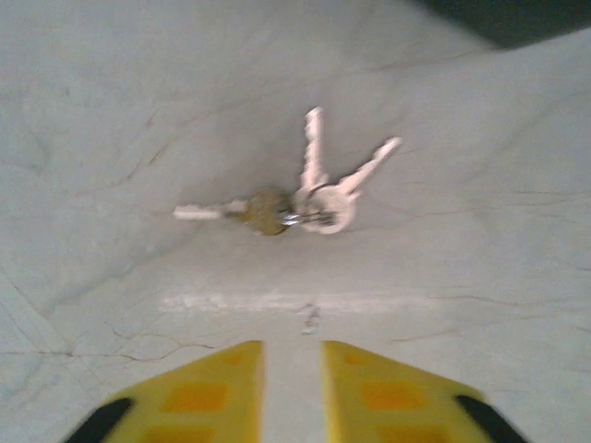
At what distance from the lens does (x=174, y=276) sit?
0.414ft

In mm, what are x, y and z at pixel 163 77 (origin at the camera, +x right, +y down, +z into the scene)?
(-38, -44, 110)

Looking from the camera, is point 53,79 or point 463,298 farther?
point 463,298

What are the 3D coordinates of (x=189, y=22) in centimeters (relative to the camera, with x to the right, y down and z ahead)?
(-3.0, -5.9, 10.6)

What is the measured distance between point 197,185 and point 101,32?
52 millimetres

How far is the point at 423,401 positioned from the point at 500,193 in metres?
0.092

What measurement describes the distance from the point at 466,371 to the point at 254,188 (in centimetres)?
11.3

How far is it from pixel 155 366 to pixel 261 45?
11.8 centimetres

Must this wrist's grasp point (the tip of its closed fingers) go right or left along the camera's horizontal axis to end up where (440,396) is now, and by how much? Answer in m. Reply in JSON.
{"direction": "right", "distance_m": 0.026}

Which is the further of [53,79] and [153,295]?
[153,295]

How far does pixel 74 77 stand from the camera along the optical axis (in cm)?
10.8

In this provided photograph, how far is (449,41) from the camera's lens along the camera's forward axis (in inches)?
4.44

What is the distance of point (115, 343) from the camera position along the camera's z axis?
13.1 cm

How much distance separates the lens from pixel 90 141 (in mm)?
113

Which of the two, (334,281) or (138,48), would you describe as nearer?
(138,48)

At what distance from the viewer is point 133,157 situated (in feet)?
0.377

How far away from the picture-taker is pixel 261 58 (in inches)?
4.34

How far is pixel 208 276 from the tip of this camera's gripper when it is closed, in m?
0.048

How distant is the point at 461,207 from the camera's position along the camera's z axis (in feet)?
0.418

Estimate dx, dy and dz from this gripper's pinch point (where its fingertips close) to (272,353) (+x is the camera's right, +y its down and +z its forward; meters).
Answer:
(-0.007, 0.014, 0.044)

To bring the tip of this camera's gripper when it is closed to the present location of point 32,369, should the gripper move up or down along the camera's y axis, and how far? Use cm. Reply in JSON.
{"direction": "down", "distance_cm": 1.9}

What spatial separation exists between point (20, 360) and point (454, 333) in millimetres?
163

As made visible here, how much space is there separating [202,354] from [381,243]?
7.8cm

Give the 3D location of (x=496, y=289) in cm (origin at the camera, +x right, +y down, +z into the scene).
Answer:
(7.9, 2.5, 13.7)

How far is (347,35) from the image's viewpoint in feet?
0.362
